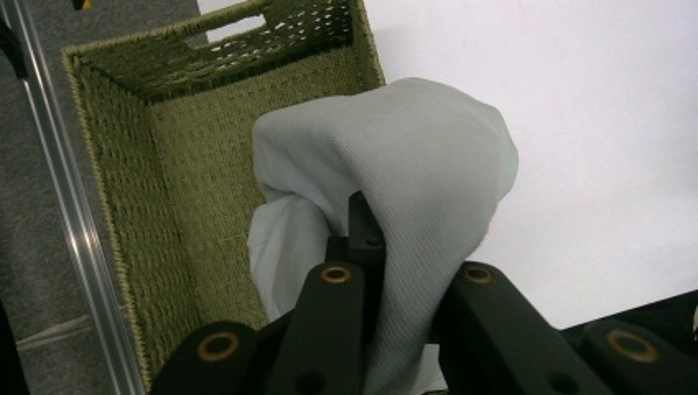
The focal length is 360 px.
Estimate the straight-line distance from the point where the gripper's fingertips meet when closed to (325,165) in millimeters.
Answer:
27

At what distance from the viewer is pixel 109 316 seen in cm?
111.8

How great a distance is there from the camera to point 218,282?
1.334 feet

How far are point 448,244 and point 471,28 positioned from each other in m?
0.410

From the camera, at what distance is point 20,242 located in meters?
1.128

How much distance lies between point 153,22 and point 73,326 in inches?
38.98

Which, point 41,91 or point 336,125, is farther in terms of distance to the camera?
point 41,91

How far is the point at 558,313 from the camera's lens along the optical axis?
40.9 cm

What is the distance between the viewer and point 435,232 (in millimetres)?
80

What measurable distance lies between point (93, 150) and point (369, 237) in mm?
309

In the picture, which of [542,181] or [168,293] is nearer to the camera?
[168,293]

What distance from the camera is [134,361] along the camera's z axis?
1.121 meters

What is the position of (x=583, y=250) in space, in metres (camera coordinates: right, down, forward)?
(0.270, 0.061, 0.409)

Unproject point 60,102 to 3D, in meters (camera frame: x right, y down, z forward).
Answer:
(-0.915, -0.301, 1.120)

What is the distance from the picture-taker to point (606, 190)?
409 millimetres

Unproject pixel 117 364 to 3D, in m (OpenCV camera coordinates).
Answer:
(-0.732, 0.527, 1.120)

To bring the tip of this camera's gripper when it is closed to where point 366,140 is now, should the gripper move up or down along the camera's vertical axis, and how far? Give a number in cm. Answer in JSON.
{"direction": "up", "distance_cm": 2.2}

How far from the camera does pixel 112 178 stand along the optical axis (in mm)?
312

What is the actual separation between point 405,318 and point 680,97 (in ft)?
1.698

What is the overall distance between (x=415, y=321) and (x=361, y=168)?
1.51 inches

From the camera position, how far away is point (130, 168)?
0.345 metres

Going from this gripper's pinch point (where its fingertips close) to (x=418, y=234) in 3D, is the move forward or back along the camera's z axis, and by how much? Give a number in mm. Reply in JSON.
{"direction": "back", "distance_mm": 34}

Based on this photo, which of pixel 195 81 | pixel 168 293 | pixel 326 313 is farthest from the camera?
pixel 195 81

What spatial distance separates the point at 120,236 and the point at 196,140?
0.483ft

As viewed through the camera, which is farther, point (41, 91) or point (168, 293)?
point (41, 91)

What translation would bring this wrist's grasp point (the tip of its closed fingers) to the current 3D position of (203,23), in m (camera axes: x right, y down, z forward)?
(-0.140, -0.163, 0.203)

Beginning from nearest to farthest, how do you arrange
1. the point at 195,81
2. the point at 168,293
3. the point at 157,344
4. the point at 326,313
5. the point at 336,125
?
the point at 326,313
the point at 336,125
the point at 157,344
the point at 168,293
the point at 195,81
